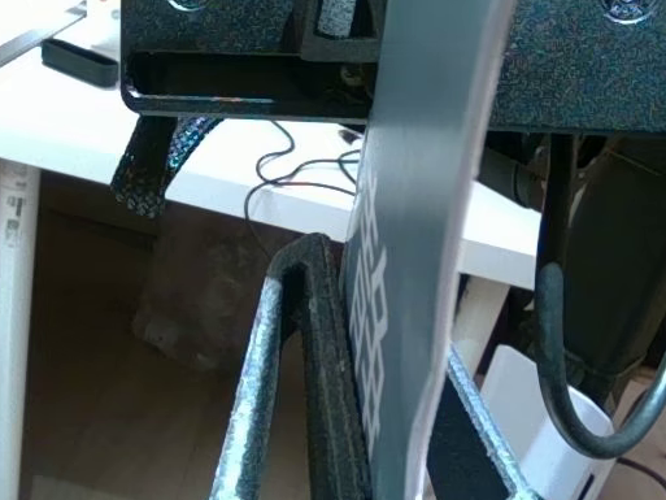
> Depth estimate for point x=516, y=104, please. Roughly is fine. Write numbers in words.
Sixteen centimetres.
> From the camera, how far is point x=627, y=117? Roughly is fine. Write numbers in words.
Sixteen centimetres.
> I need to know which is nearer the camera, point x=90, y=283 or point x=321, y=104.
Point x=321, y=104.
> Any idea how far point x=90, y=283 is from point x=78, y=275? Roughly is fine. Write numbers in words.
Three centimetres.
> what is distance of point x=295, y=434 to the camera
Roughly is fine. Write numbers in words.
One hundred fifty-nine centimetres.
